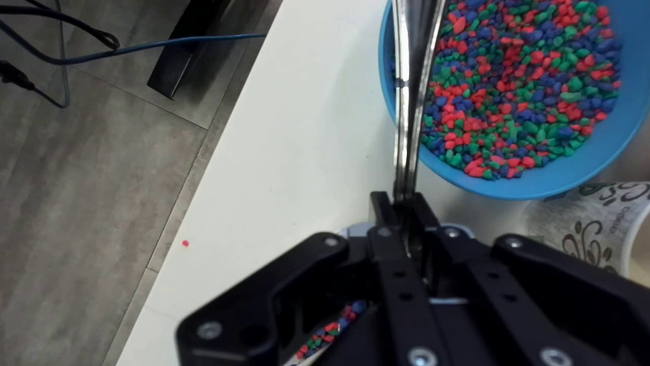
Please compare the blue bowl at column 538, row 186 and the handle at column 406, row 102 and say which is nearer to the camera.
Answer: the handle
Please compare pixel column 365, row 25 and pixel column 230, row 83 and say which is nearer to the camera.
Answer: pixel column 365, row 25
Please compare pixel column 247, row 325 and pixel column 435, row 84 and say which is nearer to the camera.
Answer: pixel column 247, row 325
Please compare pixel column 72, row 93 and pixel column 257, row 287 and say which is nearer to the camera.
Answer: pixel column 257, row 287
What is the distance between the camera and pixel column 548, row 257 (mm)? No need to be exact.
Answer: 112 millimeters
